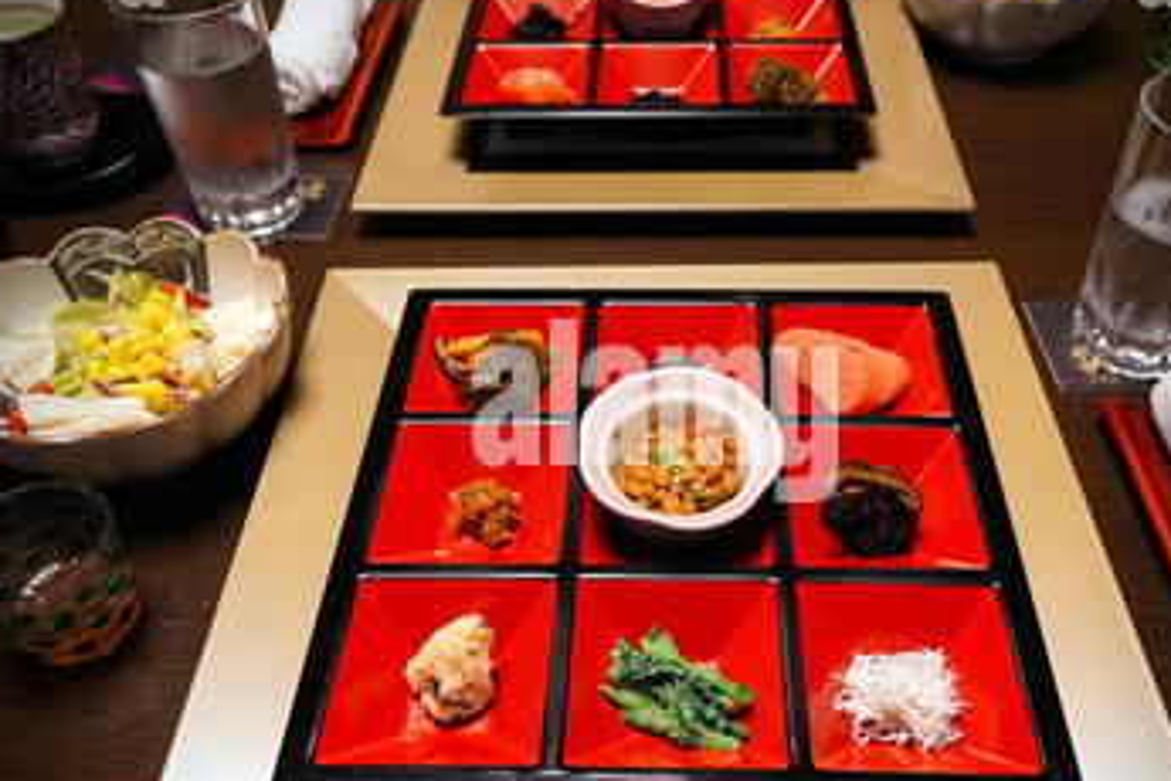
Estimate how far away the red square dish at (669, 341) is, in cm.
51.7
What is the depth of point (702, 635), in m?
0.410
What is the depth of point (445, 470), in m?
0.464
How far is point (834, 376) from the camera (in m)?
0.493
